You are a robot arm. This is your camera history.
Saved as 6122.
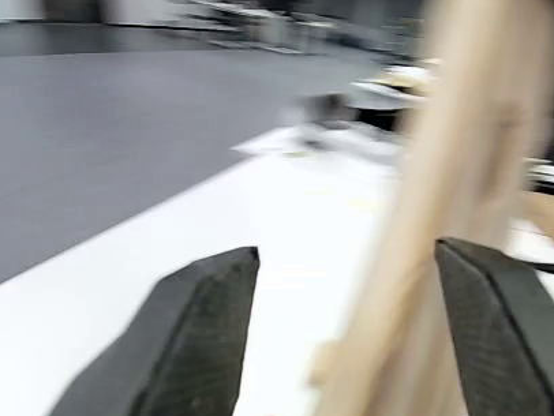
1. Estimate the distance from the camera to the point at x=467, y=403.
77 millimetres
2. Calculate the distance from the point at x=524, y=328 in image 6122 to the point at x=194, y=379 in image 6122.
51 millimetres
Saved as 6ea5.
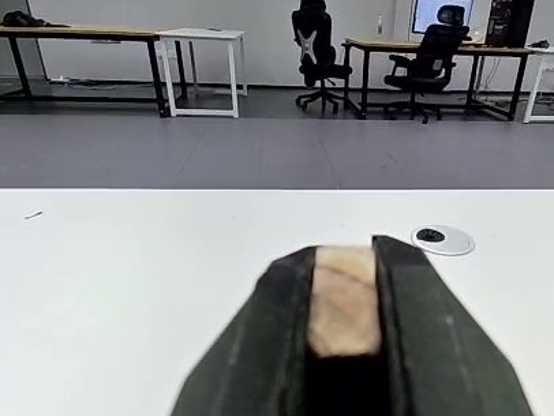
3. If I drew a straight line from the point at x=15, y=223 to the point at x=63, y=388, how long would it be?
226 millimetres
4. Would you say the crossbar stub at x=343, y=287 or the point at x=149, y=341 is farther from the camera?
the point at x=149, y=341
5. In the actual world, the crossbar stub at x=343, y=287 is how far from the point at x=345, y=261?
9 millimetres
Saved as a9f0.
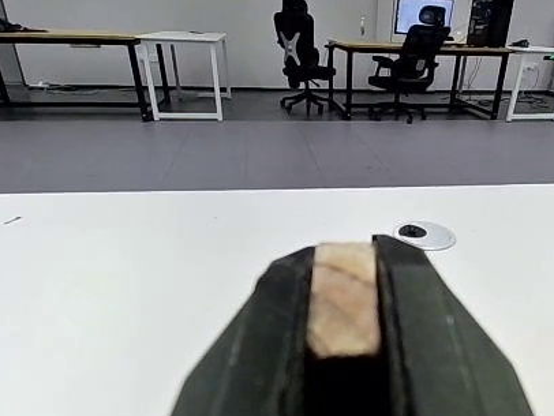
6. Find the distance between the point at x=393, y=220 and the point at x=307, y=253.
336 millimetres
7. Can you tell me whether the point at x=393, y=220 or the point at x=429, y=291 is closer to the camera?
the point at x=429, y=291
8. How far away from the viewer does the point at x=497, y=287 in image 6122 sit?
64 millimetres
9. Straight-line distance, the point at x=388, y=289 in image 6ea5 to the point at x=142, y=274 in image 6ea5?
289 millimetres
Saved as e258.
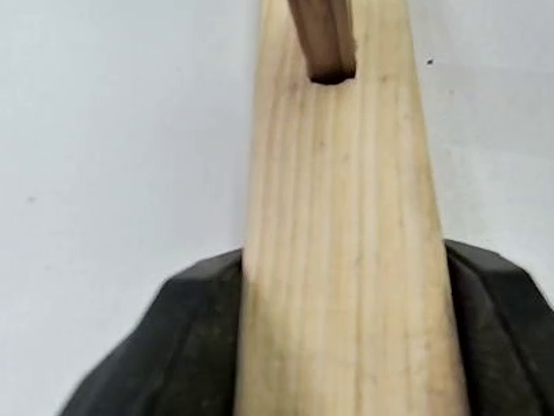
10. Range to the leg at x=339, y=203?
85 millimetres
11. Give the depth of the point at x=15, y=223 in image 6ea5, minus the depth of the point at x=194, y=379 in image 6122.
340 millimetres
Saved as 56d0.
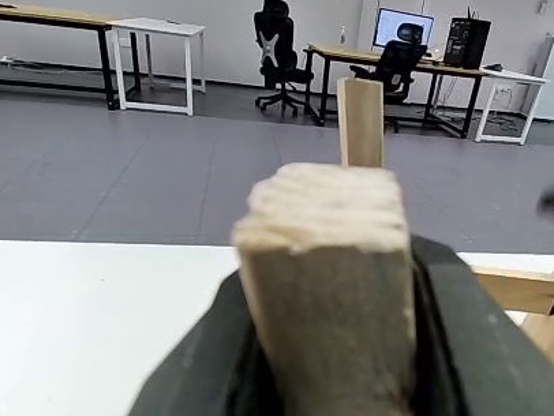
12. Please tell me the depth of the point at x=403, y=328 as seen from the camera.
59 millimetres
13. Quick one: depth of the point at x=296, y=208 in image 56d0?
66 millimetres
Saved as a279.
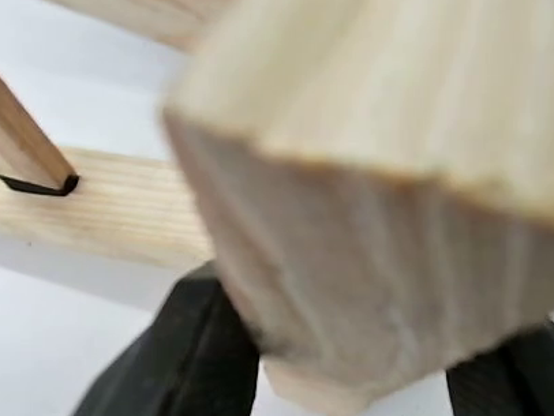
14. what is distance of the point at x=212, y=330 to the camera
62 millimetres
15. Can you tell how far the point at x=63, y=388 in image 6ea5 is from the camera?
234 millimetres
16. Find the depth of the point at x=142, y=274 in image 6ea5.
327 millimetres
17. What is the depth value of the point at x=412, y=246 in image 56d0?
75 millimetres
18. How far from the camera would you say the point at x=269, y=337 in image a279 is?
74 millimetres
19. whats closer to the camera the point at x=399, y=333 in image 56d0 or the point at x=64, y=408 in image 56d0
the point at x=399, y=333 in image 56d0
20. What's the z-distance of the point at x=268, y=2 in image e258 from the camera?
117 millimetres
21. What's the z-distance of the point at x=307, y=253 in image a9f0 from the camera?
84 millimetres
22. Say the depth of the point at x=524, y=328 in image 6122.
56 millimetres
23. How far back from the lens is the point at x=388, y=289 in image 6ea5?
68 millimetres
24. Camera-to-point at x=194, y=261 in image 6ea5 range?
344 millimetres
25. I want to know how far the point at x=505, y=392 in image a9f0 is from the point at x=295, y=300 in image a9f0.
34 millimetres
